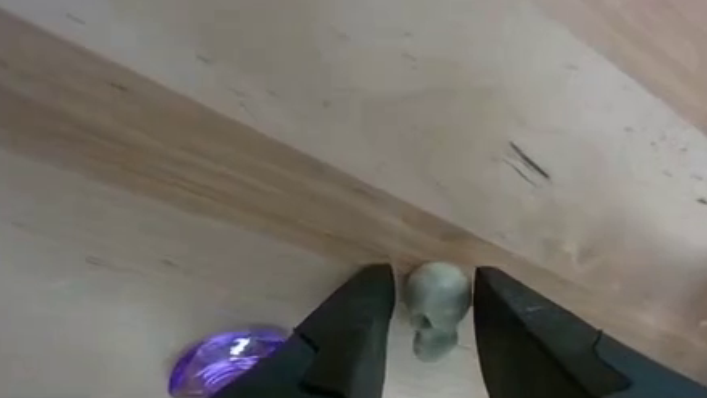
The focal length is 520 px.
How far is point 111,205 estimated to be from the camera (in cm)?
9.0

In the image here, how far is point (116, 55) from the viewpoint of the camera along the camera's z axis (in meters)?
0.082

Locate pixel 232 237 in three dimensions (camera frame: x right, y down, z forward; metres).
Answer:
(-0.021, 0.007, 0.096)

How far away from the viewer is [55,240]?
0.294 feet

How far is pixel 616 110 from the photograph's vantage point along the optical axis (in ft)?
0.338

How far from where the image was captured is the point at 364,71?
0.090 m

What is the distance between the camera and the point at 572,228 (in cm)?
11.0

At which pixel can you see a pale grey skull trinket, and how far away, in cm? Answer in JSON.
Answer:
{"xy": [437, 302], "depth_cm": 10.6}

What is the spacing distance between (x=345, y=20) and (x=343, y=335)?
0.050m

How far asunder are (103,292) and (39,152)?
0.085 ft

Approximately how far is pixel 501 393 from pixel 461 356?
0.028m

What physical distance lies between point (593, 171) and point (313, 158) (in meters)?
0.059

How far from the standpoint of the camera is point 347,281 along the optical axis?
10.3cm

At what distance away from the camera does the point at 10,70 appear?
8.0 cm

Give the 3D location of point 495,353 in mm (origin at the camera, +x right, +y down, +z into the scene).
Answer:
(25, 27, 90)

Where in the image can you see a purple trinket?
(227, 363)

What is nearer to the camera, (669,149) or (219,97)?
(219,97)

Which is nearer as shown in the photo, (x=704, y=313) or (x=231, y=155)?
(x=231, y=155)
